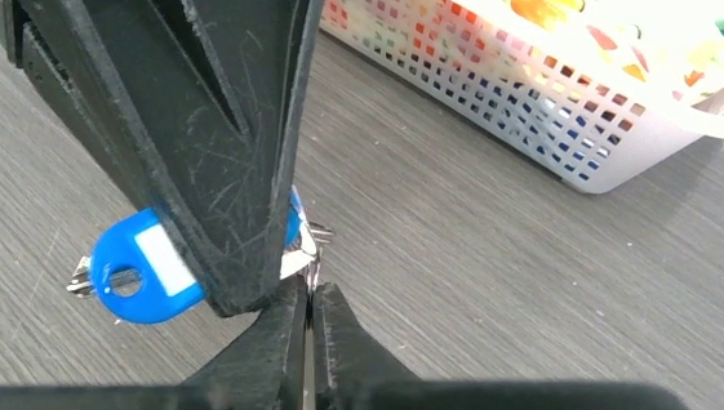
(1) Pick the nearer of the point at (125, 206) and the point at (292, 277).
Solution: the point at (292, 277)
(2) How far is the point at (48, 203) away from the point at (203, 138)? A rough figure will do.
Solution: ~234 millimeters
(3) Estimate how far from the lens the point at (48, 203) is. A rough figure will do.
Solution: ~298 millimeters
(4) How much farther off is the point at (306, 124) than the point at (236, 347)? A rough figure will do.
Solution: ~283 millimeters
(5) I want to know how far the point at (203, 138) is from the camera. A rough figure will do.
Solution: ~113 millimeters
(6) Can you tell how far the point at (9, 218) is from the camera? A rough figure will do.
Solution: ~287 millimeters
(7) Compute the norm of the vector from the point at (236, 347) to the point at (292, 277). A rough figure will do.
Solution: ~45 millimeters
